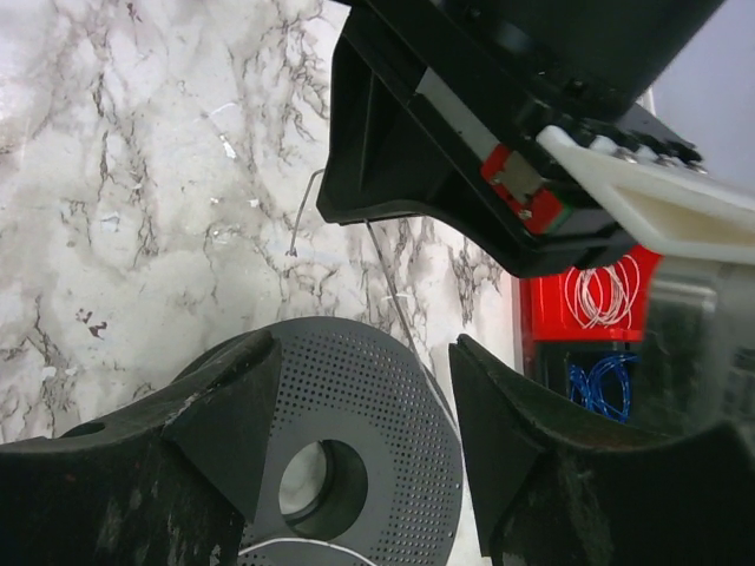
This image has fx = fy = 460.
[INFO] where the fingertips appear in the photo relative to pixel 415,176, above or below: below
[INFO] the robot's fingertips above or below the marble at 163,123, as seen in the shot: below
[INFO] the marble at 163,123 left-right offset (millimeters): 144 to the left
